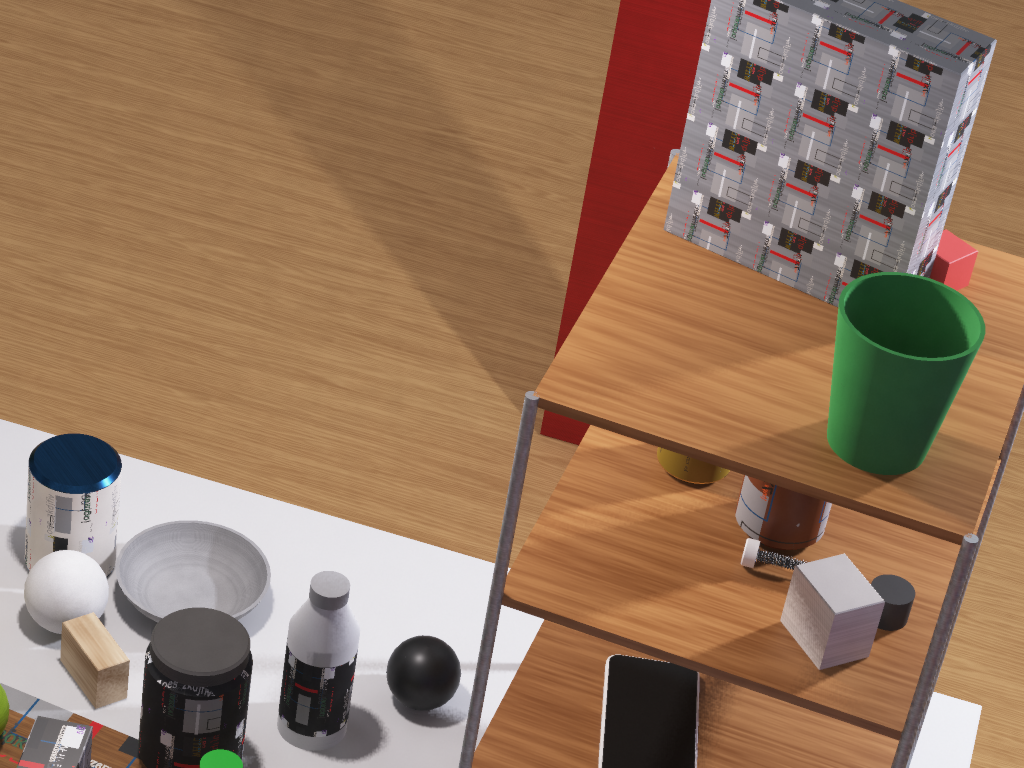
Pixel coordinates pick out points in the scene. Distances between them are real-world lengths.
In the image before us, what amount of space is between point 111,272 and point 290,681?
5.401 ft

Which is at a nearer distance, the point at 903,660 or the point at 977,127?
the point at 903,660

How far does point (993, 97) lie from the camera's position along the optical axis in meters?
4.34

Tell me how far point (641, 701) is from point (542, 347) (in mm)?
1722

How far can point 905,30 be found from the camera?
170.3cm

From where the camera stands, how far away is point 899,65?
168.8cm

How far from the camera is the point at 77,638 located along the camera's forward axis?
2.12 meters

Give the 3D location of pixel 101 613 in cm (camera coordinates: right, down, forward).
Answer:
(-32.6, 18.2, 216.5)

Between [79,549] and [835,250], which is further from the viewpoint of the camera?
[79,549]

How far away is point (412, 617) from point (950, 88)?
770mm

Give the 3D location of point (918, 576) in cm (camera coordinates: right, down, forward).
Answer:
(27.6, 13.1, 185.2)

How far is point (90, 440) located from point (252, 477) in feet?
3.77

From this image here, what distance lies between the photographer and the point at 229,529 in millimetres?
2257

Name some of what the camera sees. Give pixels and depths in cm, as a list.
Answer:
- box (826, 138): 174.1 cm
- cup (890, 386): 161.3 cm

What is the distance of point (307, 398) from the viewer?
11.440 feet

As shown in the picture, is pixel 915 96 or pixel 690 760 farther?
pixel 690 760

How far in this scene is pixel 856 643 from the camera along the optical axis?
1.76 metres

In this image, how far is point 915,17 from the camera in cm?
171.8
